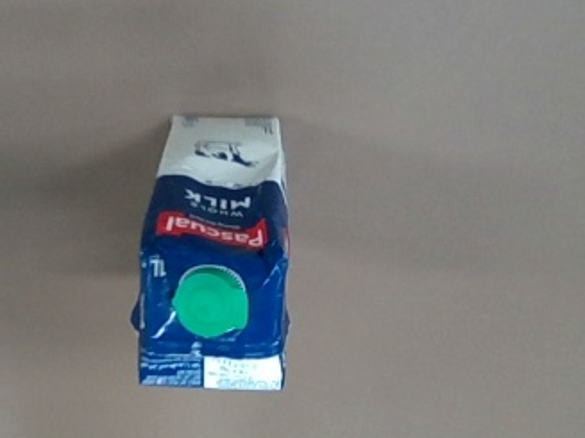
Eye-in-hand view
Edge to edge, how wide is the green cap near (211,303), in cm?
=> 3.5
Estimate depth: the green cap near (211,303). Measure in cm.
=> 31.4
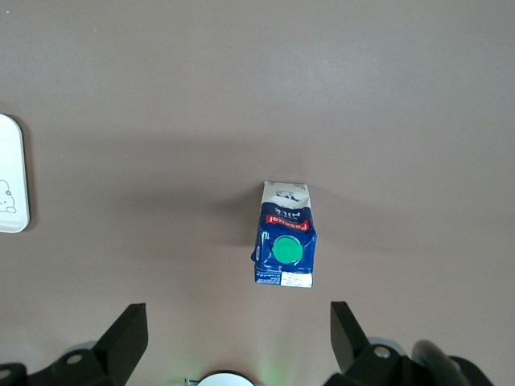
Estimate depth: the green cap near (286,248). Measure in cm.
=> 36.4
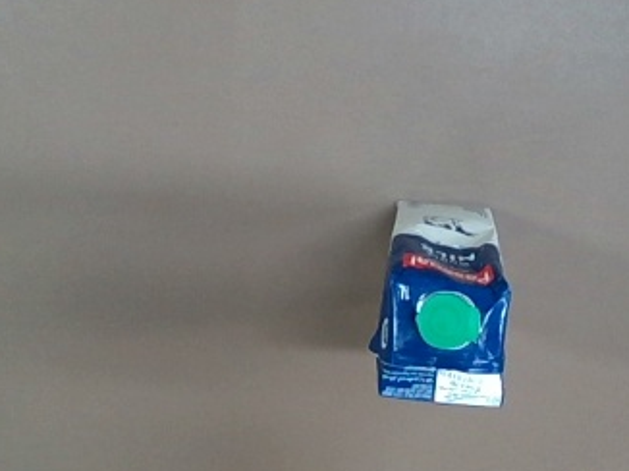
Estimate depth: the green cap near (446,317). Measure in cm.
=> 41.0
